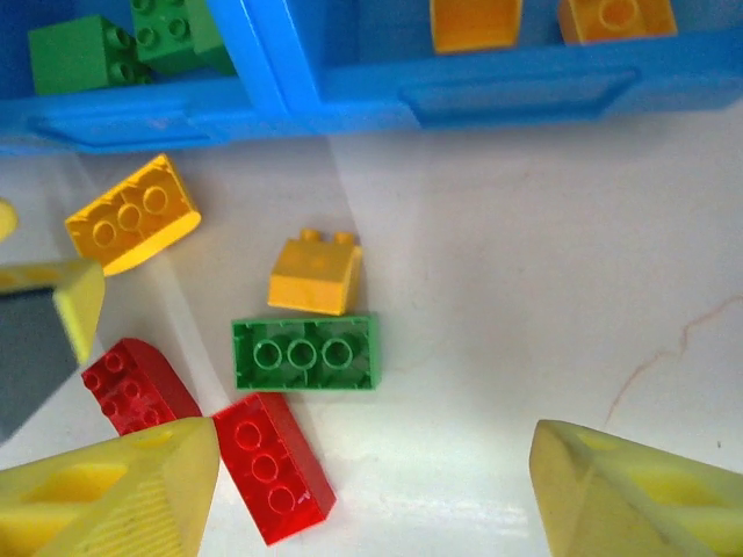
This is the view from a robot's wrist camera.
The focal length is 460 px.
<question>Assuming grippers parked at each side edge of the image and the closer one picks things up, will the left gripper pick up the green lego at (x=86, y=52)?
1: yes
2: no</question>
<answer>1</answer>
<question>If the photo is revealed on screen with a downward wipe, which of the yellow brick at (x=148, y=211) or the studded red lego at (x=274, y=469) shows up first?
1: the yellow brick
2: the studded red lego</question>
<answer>1</answer>
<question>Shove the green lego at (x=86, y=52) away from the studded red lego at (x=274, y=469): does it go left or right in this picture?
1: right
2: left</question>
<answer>2</answer>
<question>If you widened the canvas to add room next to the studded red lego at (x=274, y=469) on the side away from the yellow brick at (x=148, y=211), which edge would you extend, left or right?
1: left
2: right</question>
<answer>2</answer>
